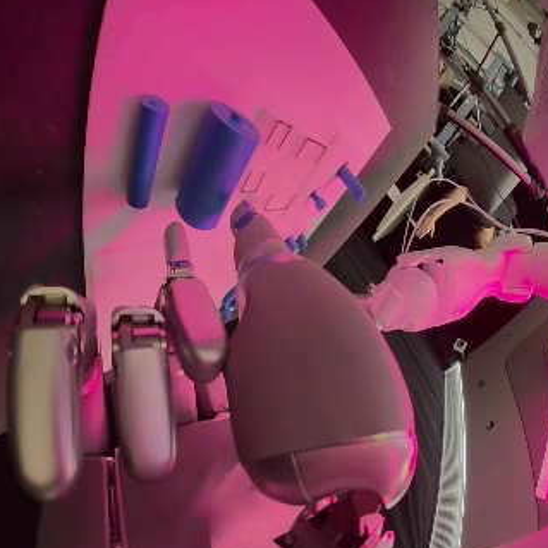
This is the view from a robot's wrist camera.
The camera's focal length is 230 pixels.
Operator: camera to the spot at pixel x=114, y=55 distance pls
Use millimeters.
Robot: Roughly 64 millimeters.
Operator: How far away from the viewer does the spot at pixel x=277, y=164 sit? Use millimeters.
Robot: That's 179 millimeters.
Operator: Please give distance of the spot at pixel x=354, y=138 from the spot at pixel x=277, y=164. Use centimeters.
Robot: 15.2 centimeters
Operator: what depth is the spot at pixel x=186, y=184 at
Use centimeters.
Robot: It's about 12.7 centimeters away.
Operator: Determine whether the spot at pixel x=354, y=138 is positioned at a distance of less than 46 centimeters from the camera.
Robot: yep
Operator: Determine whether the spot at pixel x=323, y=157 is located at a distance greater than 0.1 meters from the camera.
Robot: yep
